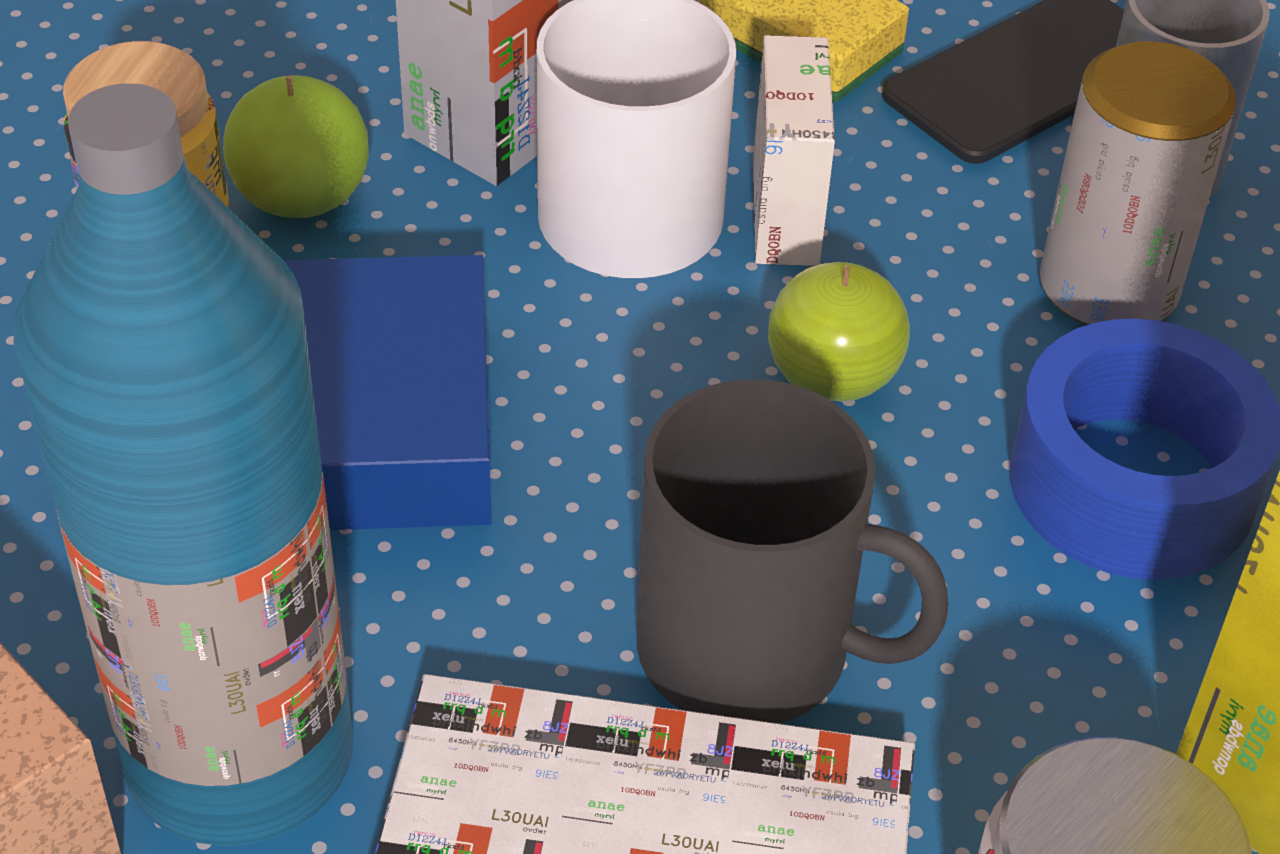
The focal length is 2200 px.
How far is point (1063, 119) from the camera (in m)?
1.117
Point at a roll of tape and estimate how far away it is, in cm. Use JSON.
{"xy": [1163, 395], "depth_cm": 96.2}
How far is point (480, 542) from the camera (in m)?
0.920
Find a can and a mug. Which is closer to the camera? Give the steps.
Can: at (1135, 182), depth: about 94.7 cm
Mug: at (763, 598), depth: about 80.0 cm
Comparison: 80.0 < 94.7
Closer to the camera: mug
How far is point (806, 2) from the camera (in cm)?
113.2
